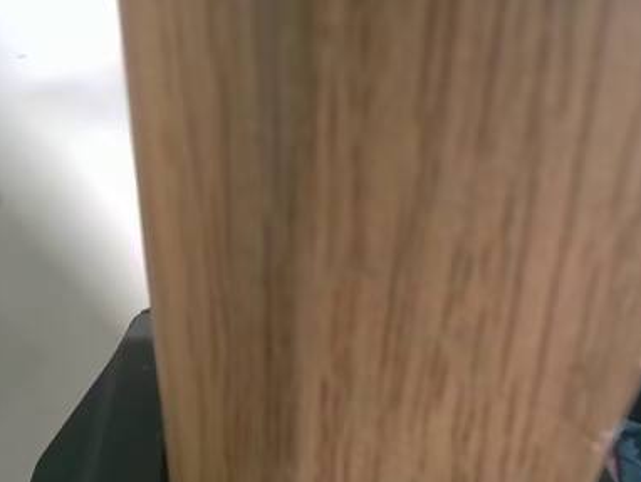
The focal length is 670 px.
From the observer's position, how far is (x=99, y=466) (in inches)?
2.40

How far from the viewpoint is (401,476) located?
0.055 m

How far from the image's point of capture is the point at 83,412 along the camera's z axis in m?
0.068

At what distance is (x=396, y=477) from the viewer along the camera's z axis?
55mm

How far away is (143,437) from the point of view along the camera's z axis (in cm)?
6.4
